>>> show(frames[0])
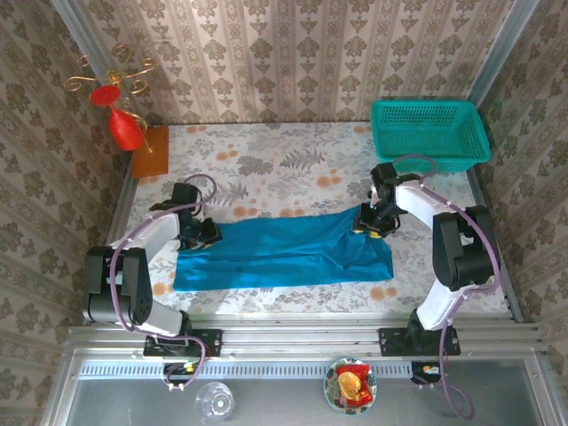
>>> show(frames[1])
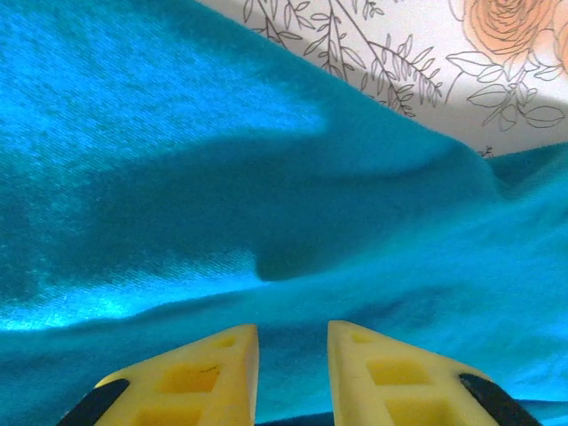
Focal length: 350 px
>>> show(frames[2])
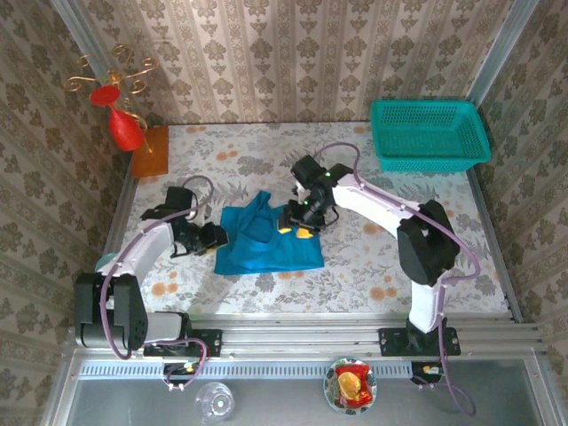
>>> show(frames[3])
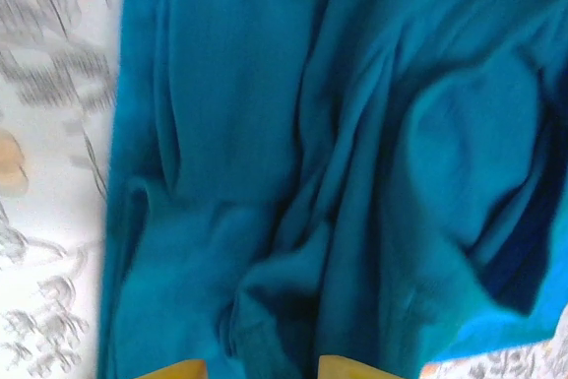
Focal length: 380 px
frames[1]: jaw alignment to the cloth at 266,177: 0.007 m to the left; 0.040 m up.
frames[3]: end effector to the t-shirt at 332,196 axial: 0.052 m.
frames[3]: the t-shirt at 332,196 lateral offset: 0.023 m to the right.
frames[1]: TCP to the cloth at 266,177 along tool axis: 0.019 m.
